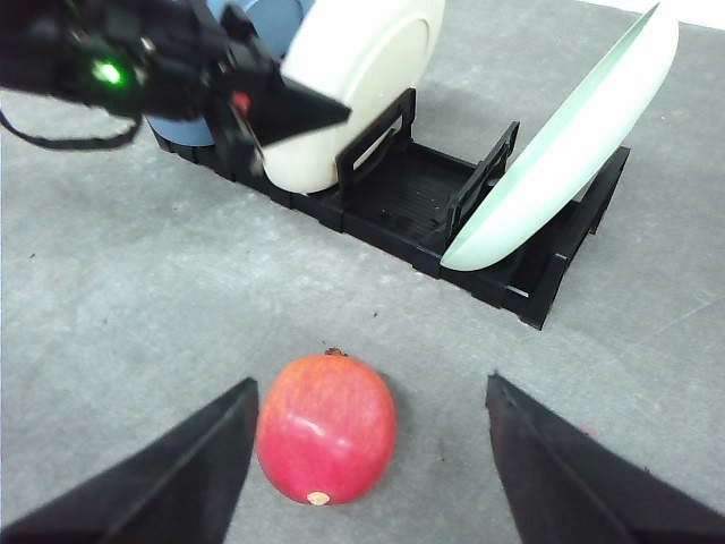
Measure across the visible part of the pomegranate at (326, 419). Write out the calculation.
Real size ~ 8.0 cm
Opposite edges: (326, 350), (326, 504)
Apparent size = 504 - 350 = 154 px
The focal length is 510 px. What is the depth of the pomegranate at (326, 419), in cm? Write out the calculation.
Depth = focal length * real size / apparent size = 510 * 8.0 / 154 = 26.5 cm
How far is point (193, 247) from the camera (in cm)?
42.9
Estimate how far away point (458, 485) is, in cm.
30.4
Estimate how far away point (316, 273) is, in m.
0.41
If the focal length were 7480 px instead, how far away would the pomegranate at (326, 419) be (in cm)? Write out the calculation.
Depth = focal length * real size / apparent size = 7480 * 8.0 / 154 = 388.6 cm
